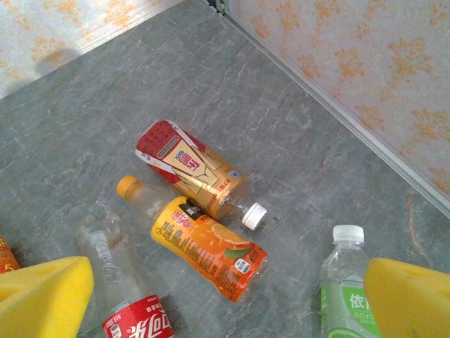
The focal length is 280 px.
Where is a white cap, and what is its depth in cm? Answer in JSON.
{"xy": [252, 218], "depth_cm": 31.4}
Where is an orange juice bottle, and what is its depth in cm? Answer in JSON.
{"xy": [228, 260], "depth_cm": 28.0}
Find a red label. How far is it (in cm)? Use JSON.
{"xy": [144, 320], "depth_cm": 27.0}
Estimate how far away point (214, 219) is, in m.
0.327
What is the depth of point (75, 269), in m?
0.084
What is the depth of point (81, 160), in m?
0.423
